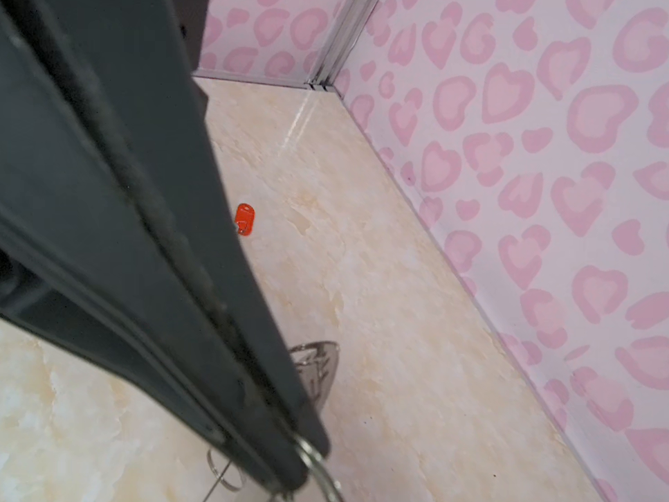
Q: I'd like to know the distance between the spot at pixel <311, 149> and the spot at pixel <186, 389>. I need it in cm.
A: 66.6 cm.
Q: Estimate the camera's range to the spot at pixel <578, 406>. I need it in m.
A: 0.626 m.
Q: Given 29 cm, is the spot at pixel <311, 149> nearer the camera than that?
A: No.
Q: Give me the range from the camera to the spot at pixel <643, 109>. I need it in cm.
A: 56.0 cm.
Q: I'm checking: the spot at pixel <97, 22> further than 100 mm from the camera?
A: No.
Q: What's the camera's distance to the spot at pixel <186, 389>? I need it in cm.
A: 6.4 cm.
